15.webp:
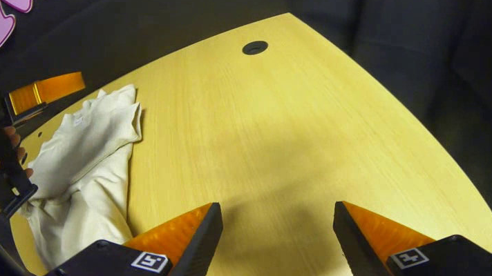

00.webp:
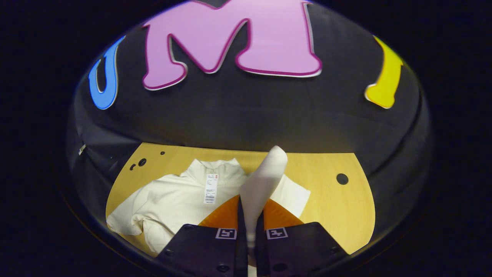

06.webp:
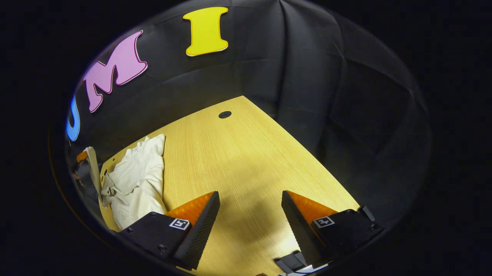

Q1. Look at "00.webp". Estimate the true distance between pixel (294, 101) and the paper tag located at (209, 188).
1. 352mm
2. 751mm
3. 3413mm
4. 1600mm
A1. 1. 352mm

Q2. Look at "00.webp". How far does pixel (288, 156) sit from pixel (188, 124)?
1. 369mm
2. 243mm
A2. 1. 369mm

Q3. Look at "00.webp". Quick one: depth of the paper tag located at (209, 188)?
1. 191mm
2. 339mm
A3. 2. 339mm

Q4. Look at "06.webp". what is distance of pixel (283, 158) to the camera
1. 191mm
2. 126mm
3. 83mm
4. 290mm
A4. 4. 290mm

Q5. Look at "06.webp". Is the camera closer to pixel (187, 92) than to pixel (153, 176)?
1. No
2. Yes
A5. 1. No

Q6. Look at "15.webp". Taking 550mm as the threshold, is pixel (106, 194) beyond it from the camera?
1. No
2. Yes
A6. 1. No

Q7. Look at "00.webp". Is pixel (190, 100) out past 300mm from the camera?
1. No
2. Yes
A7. 1. No

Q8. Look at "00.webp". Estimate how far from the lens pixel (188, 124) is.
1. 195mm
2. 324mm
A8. 2. 324mm

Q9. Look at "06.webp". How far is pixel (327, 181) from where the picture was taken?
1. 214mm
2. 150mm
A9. 1. 214mm

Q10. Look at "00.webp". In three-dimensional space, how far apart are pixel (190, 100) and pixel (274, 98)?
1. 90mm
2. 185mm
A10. 2. 185mm

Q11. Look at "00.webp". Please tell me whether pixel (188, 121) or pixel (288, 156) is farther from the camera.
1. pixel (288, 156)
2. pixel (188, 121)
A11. 1. pixel (288, 156)

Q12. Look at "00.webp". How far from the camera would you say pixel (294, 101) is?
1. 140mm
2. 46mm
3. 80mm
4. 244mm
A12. 4. 244mm

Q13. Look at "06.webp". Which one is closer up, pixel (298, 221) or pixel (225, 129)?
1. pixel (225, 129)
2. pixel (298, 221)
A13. 2. pixel (298, 221)

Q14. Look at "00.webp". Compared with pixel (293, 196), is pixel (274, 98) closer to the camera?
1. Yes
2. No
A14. 1. Yes

